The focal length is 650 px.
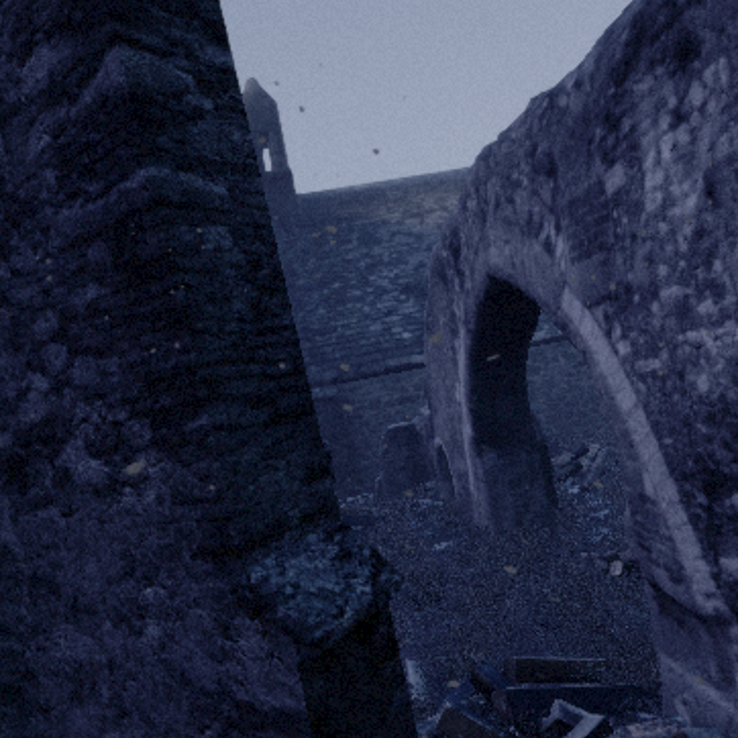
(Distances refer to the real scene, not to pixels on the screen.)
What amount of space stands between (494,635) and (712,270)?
4.21m

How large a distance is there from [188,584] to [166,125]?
1694 millimetres

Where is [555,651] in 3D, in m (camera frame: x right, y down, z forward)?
(1.61, 2.49, 5.82)

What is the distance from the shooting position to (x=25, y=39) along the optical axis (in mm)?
2492

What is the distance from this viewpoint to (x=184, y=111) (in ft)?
8.06

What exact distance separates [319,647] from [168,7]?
2.42 metres

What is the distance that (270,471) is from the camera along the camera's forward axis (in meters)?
2.45

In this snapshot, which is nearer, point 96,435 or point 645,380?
point 96,435

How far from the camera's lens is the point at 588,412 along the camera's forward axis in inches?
663

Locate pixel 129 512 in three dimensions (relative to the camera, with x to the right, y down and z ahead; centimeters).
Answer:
(-95, 57, 250)

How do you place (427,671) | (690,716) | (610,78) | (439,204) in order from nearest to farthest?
(610,78), (690,716), (427,671), (439,204)

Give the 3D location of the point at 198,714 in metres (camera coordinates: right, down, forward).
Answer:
(-0.65, 1.31, 2.40)

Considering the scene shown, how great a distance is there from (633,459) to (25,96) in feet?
13.1

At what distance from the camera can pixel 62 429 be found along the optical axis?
2653 mm

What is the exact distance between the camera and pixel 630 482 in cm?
447

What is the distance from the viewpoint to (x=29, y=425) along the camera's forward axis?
276 centimetres

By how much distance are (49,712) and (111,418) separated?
4.90 ft

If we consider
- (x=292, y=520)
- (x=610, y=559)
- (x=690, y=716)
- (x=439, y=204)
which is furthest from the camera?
(x=439, y=204)

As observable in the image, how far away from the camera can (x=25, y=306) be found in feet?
8.87

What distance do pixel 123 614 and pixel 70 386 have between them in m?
0.95

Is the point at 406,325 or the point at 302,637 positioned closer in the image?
the point at 302,637

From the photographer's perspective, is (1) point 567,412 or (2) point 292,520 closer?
(2) point 292,520

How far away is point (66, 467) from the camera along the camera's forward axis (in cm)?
266
